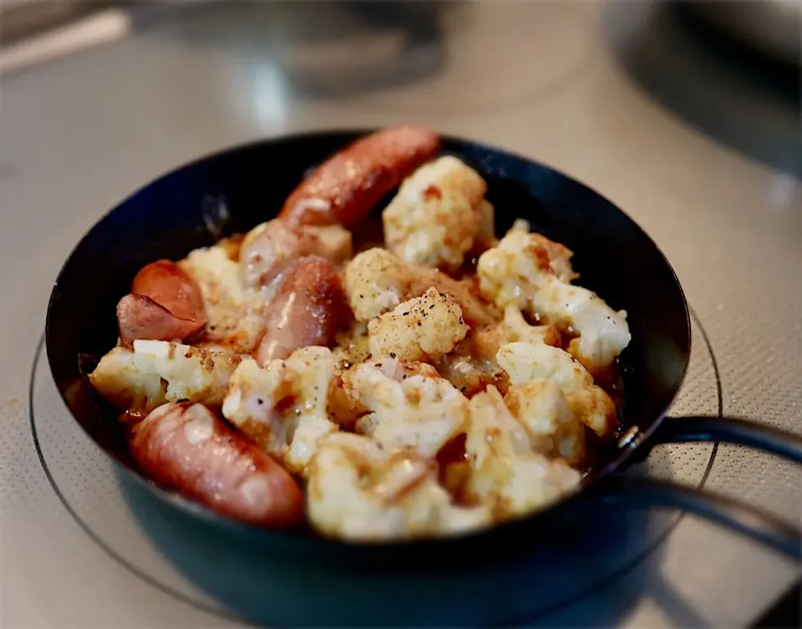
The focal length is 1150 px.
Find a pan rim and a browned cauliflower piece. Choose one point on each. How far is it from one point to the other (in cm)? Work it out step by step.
Pan rim: pixel (390, 543), depth ~ 31.0 cm
Browned cauliflower piece: pixel (380, 493), depth ~ 32.7 cm
Offset in the image plane ~ 1.1 cm
Depth offset = 32.7 - 31.0 = 1.7 cm
Straight-line distance = sqrt(offset in the image plane**2 + depth offset**2) = sqrt(1.1**2 + 1.7**2) = 2.0 cm
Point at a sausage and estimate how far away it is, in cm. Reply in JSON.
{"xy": [215, 465], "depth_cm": 34.2}
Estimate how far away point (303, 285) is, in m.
0.413
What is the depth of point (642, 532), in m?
0.364
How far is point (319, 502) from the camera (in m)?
0.329
